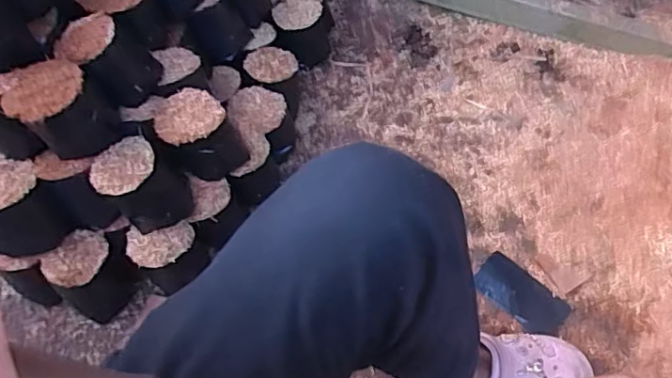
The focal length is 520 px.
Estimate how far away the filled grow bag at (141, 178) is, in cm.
74.1
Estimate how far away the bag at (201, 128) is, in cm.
78.5
